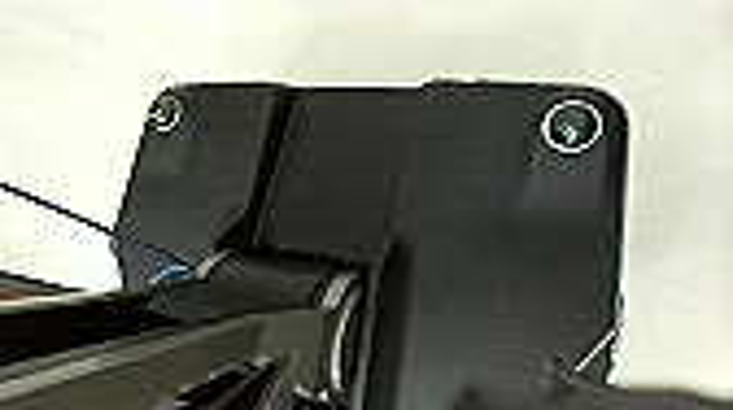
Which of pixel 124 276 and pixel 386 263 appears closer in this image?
pixel 386 263

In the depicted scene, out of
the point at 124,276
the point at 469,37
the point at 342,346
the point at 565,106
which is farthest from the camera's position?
the point at 469,37

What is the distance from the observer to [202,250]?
0.517 m

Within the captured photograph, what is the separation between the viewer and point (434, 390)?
395mm

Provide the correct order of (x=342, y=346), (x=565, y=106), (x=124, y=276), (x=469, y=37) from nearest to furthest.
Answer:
(x=342, y=346), (x=565, y=106), (x=124, y=276), (x=469, y=37)

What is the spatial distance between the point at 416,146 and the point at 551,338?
24.1 cm

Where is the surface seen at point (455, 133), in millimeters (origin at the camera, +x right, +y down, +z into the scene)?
(100, -79, 439)

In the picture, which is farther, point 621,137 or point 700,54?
point 700,54

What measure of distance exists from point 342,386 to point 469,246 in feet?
0.611

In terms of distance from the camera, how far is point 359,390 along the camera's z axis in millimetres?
380

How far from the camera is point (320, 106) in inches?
22.13

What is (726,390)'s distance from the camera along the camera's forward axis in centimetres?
55.6

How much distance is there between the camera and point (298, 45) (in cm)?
85.6

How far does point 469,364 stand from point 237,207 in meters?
0.334

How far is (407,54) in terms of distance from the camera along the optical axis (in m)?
0.776

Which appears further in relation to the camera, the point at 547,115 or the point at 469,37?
the point at 469,37

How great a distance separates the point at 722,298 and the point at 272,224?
2.140 ft

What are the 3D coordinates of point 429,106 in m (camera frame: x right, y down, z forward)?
(0.074, -0.112, 0.454)

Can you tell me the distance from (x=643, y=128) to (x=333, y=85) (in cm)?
56.1

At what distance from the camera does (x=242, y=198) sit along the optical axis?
0.515 m

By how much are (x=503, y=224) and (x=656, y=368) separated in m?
0.406

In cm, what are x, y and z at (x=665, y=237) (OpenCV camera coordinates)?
(45.8, 5.2, 60.1)

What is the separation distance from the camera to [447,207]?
42.5cm
